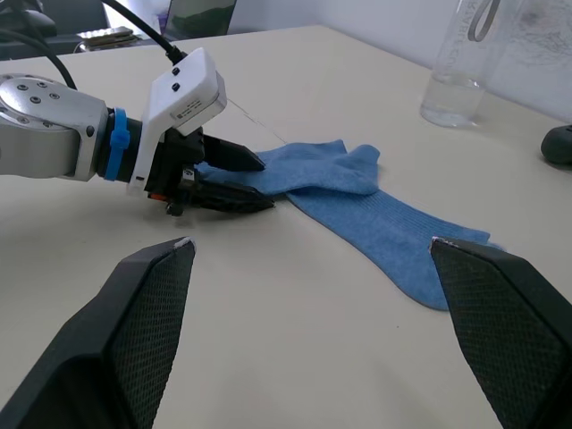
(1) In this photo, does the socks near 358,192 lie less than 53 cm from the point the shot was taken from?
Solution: yes
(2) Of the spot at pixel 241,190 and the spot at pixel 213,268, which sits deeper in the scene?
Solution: Between the spot at pixel 241,190 and the spot at pixel 213,268, the more distant from the lens is the spot at pixel 241,190.
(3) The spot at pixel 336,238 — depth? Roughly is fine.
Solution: The distance from the camera to the spot at pixel 336,238 is 29 cm.
